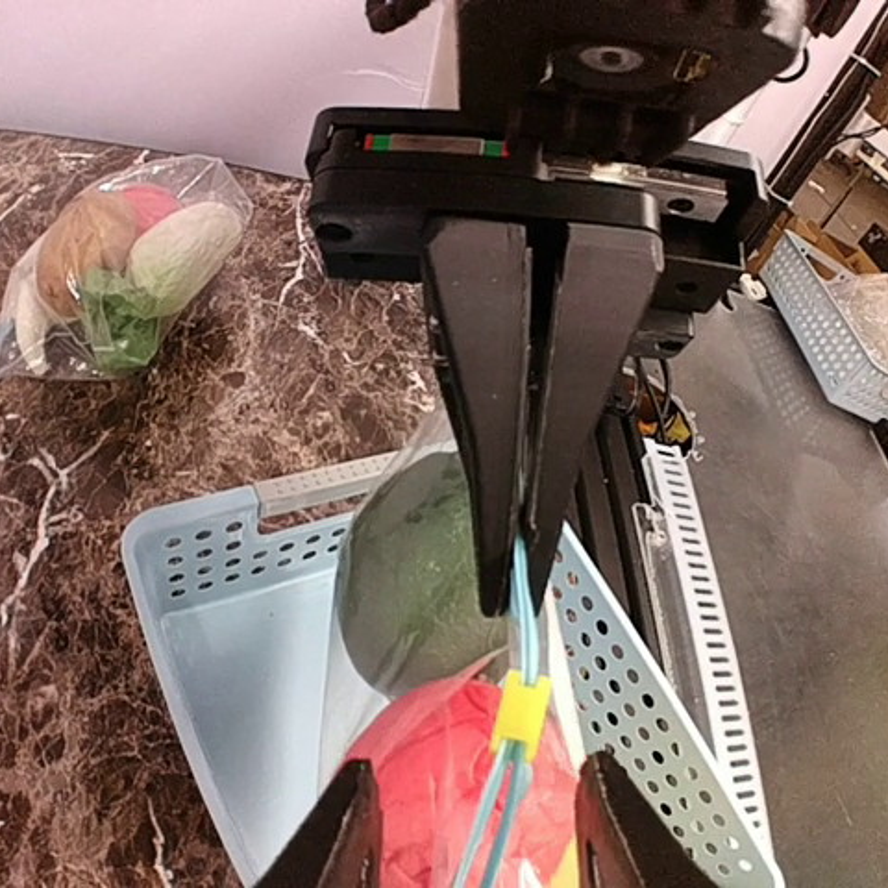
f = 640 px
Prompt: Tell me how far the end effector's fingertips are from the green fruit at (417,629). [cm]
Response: Approximately 8.1 centimetres.

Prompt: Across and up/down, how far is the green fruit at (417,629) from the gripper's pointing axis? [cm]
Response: It's 1.6 centimetres left and 2.9 centimetres down in the gripper's frame.

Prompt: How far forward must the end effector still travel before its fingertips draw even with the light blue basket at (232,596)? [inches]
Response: 7.6 inches forward.

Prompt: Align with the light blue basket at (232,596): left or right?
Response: Left, as far as I can tell.

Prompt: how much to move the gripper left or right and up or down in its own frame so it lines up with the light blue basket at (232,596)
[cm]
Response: Go 12.7 centimetres left and 11.3 centimetres down.

